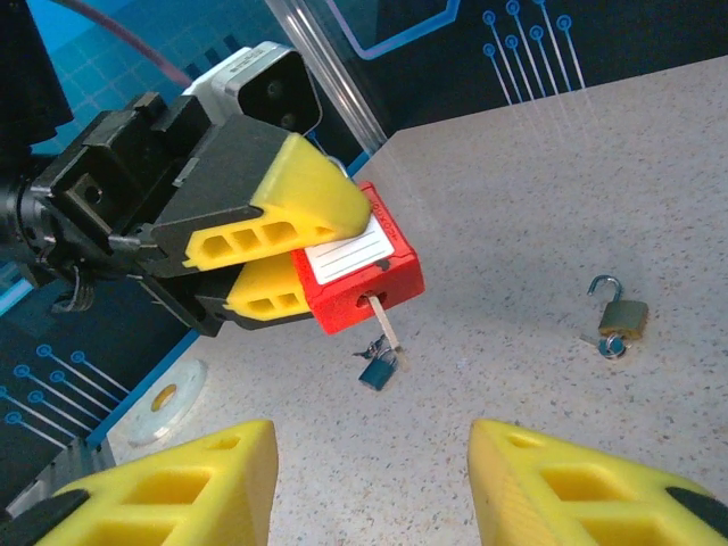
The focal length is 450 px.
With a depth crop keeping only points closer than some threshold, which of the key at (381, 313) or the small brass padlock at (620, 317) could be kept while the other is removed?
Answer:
the key
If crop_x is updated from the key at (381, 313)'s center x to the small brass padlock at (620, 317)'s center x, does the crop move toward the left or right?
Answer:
right
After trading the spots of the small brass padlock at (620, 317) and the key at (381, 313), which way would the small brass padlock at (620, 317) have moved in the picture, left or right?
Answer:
left
